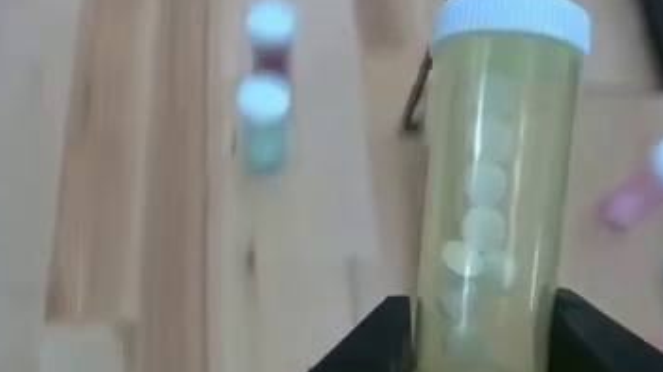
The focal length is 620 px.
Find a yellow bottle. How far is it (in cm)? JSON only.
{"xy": [512, 33], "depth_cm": 9.7}
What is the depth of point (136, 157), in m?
0.35
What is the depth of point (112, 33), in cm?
38.0
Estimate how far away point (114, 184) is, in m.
0.34
